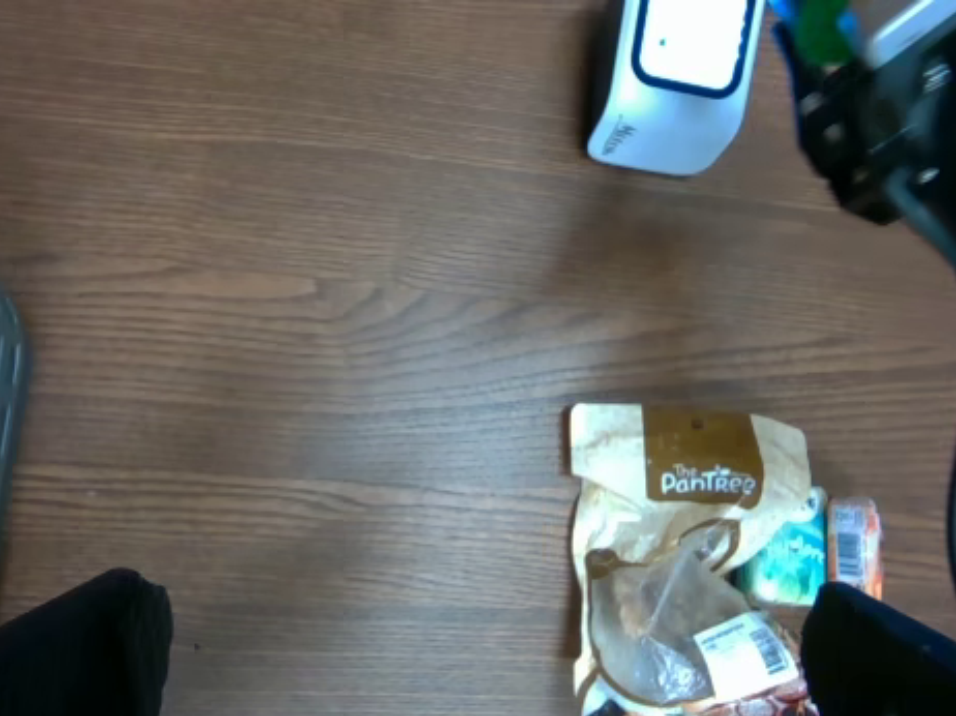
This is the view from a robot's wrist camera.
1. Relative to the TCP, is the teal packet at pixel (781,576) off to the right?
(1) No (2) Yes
2
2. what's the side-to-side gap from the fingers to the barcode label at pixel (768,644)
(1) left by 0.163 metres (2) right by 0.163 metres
2
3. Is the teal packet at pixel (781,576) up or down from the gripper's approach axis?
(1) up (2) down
2
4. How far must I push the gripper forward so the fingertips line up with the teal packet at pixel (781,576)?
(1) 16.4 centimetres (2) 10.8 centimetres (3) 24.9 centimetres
3
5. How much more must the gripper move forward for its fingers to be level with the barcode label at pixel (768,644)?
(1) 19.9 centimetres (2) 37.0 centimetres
1
